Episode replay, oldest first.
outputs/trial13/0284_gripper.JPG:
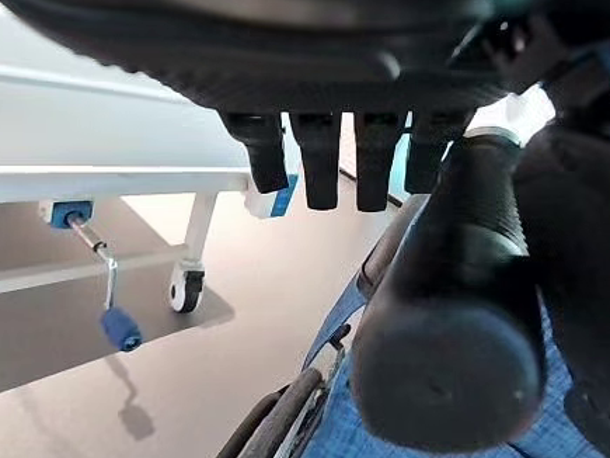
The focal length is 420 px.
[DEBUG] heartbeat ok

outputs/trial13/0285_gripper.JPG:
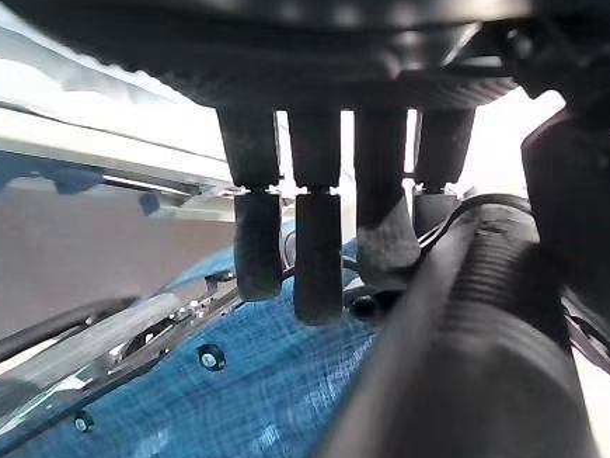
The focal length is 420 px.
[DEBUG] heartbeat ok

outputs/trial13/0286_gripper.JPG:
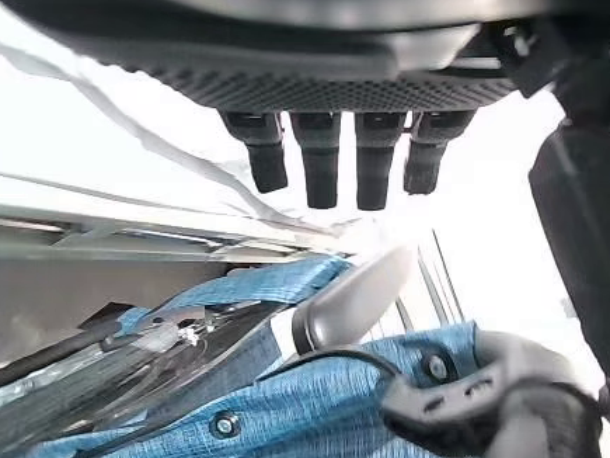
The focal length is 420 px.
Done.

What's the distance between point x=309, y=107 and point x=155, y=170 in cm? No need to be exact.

Roughly 30 centimeters.

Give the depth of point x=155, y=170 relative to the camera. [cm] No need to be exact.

Roughly 36 centimeters.

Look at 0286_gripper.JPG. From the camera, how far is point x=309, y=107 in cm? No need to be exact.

Roughly 8 centimeters.

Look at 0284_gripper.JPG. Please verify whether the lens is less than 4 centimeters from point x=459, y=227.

Nope.

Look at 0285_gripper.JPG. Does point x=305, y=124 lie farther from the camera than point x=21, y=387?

Nope.

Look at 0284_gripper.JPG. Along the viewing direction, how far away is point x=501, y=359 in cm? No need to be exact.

Roughly 5 centimeters.

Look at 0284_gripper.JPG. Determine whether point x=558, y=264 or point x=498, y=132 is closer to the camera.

Point x=558, y=264.

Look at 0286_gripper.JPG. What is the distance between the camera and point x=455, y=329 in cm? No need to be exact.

Roughly 15 centimeters.

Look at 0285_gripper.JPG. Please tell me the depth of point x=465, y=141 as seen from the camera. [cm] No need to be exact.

Roughly 12 centimeters.

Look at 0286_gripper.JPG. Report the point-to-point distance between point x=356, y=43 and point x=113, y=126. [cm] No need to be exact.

Roughly 31 centimeters.

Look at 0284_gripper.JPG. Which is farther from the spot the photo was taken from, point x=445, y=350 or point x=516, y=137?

Point x=516, y=137.

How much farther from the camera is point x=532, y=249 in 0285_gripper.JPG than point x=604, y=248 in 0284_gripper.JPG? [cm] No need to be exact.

3 centimeters.

